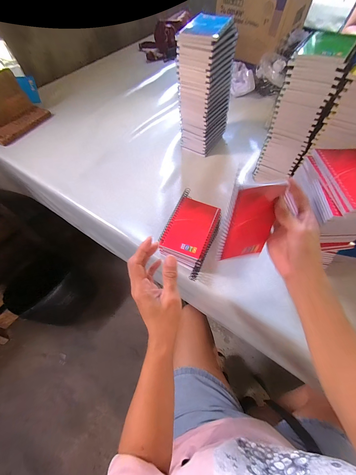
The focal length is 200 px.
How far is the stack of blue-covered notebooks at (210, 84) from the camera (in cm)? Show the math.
Edges: (209, 14), (192, 151)
Physical size ≈ 36.4 cm
Size in pixels = √((209 − 192)² + (151 − 14)²) = 138 px
Distance from the camera = focal length × physical size ÷ size in pixels = 200 × 36.4 ÷ 138 = 52.8 cm
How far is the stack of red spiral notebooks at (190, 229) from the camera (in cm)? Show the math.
Edges: (185, 189), (194, 280)
Physical size ≈ 19.8 cm
Size in pixels = √((194 − 185)² + (280 − 189)²) = 91 px
Distance from the camera = focal length × physical size ÷ size in pixels = 200 × 19.8 ÷ 91 = 43.5 cm
